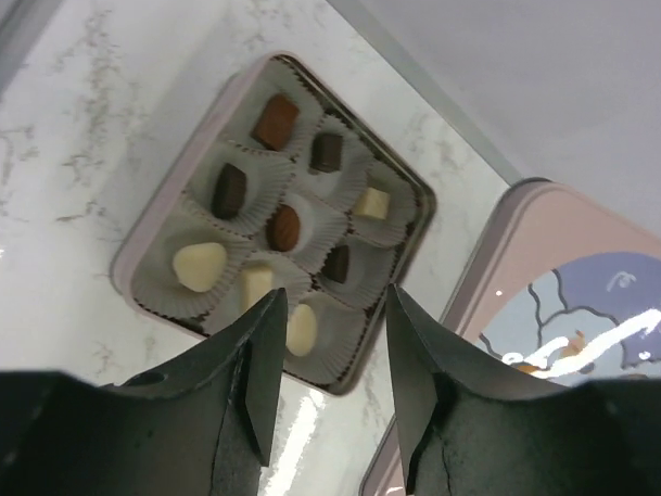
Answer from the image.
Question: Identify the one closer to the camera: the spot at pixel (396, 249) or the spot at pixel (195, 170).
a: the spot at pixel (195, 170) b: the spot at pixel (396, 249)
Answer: a

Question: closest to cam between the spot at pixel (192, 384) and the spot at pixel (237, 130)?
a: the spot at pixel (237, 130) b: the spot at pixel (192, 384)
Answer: b

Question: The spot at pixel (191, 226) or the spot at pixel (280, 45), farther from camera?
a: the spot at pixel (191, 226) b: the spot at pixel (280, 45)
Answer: b

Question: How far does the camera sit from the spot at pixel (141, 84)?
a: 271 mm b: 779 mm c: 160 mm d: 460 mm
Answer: a

